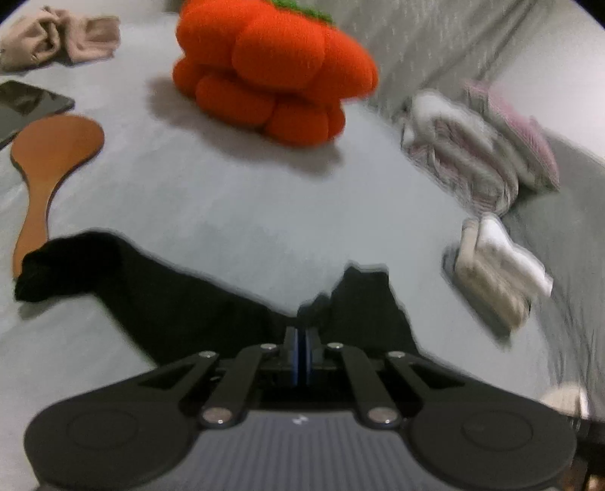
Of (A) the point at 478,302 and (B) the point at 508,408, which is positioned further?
(A) the point at 478,302

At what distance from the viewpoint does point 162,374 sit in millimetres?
77

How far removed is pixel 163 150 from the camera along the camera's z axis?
0.930 feet

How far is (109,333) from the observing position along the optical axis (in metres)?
0.148

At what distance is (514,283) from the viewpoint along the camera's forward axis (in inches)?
14.85

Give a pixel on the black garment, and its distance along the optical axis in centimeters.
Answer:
(182, 298), 18.2 centimeters

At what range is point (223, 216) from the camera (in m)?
0.267

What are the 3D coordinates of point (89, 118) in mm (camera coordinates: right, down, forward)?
(-272, -191, 251)

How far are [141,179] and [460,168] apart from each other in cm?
96.9

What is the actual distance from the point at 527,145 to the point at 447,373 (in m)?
1.066

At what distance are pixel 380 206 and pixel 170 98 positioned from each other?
405 millimetres

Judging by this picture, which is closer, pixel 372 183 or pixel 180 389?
pixel 180 389

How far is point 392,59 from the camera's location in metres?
1.626

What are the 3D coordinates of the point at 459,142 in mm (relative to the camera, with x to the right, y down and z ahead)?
(540, -419, 783)

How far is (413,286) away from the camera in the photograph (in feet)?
1.186

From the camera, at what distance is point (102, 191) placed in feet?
0.679

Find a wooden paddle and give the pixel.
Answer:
[49, 166]

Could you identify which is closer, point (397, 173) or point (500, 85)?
point (397, 173)

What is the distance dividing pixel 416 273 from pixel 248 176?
0.268 m

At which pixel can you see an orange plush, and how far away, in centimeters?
(272, 72), 29.6 centimeters
